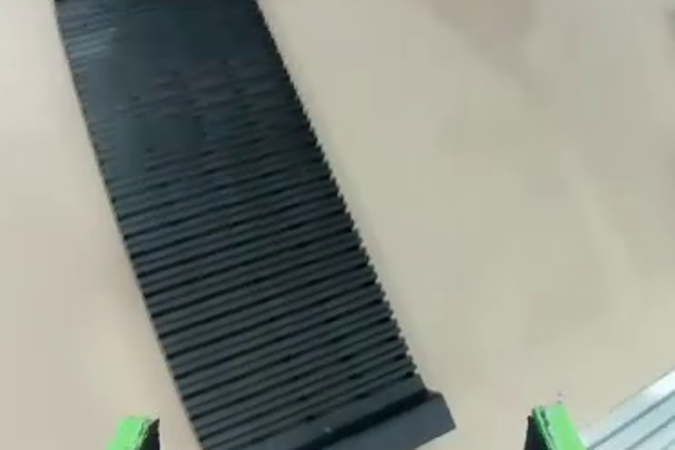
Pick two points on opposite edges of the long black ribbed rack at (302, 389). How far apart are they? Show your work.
Real size ≈ 17.4 cm
Opposite edges: (130, 254), (327, 167)
Apparent size = √((327 - 130)² + (254 - 167)²) = 215 px
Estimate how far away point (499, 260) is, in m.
0.592
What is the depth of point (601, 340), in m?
0.604
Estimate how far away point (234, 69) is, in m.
0.537
